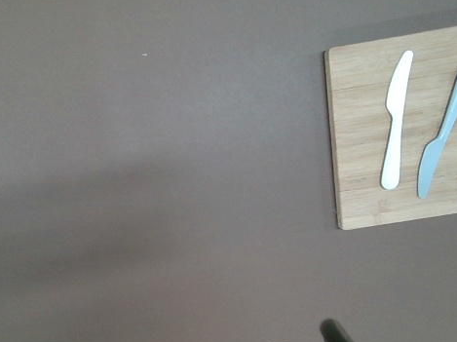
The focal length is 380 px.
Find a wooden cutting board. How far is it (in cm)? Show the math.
Position in the image: (360, 68)
Endpoints: (408, 35), (423, 217)
Apparent size = √((423 − 408)² + (217 − 35)²) = 183 px
Physical size ≈ 23.7 cm
Depth = focal length × physical size ÷ apparent size = 380 × 23.7 ÷ 183 = 49.2 cm
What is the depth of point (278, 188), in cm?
51.6
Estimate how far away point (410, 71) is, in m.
0.471
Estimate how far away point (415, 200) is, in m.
0.506
